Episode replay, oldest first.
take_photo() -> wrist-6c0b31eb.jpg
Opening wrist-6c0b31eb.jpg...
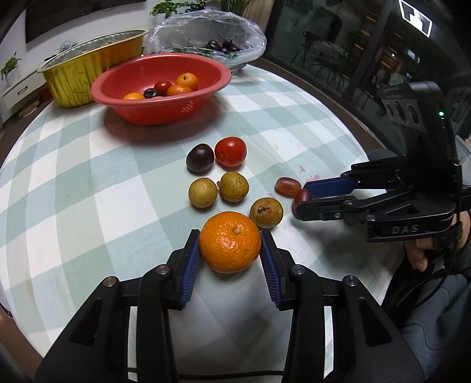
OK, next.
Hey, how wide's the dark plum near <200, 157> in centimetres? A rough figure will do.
3
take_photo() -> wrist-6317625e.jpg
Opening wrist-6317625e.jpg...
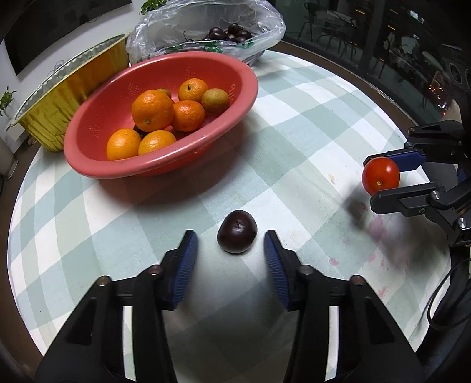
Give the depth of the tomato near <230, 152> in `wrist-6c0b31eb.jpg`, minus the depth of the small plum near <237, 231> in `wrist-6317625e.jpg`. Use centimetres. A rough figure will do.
7
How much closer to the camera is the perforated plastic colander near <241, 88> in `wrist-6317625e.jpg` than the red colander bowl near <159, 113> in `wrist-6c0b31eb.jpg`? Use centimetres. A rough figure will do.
4
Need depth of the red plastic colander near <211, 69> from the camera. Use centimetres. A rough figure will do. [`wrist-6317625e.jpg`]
18
